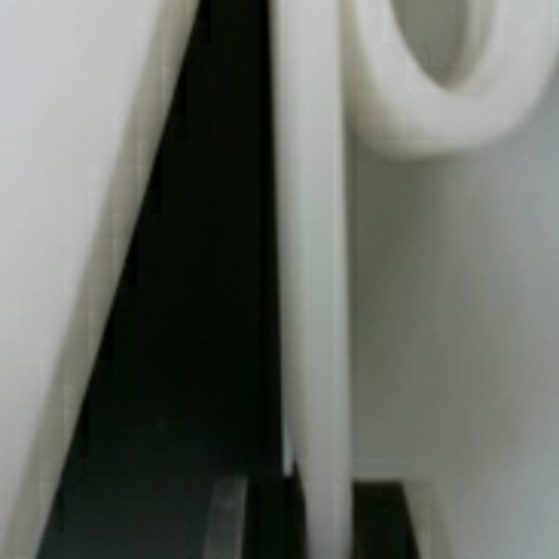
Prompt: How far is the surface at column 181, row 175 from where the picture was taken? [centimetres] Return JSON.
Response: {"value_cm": 9.7}

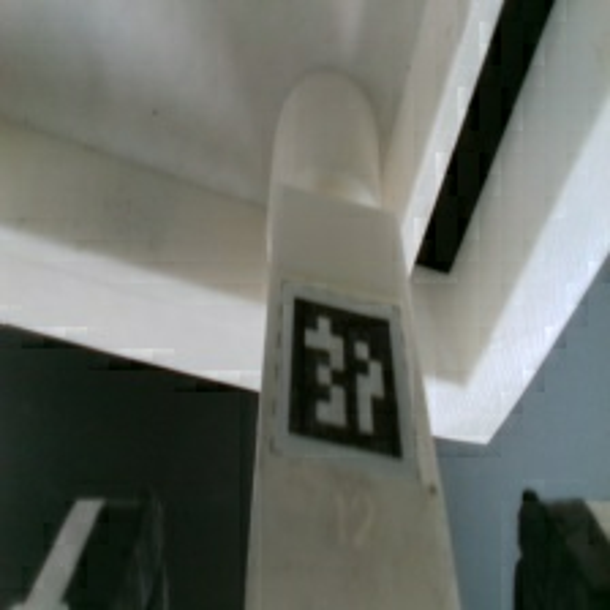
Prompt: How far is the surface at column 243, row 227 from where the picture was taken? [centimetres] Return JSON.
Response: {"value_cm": 14.2}

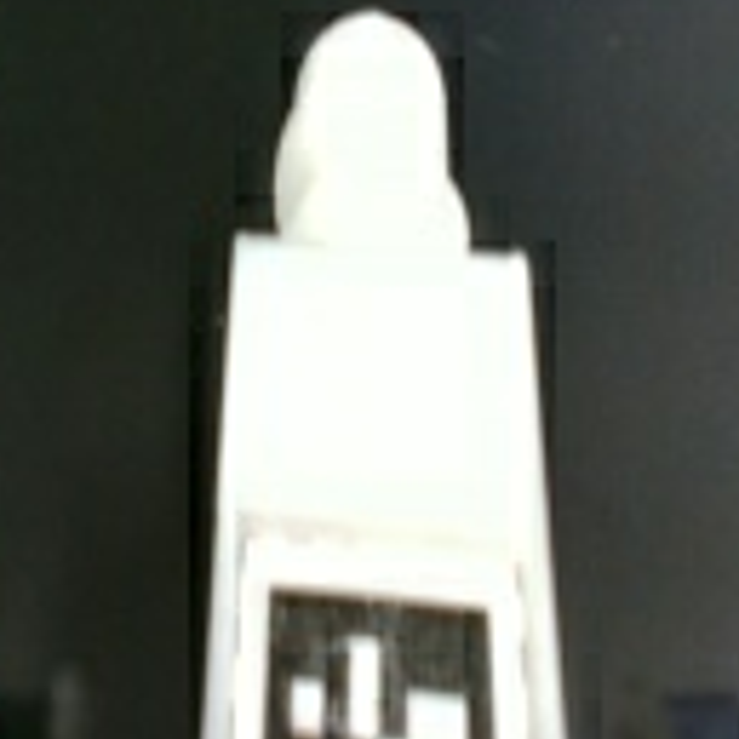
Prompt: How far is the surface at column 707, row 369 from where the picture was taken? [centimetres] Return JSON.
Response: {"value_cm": 13.0}

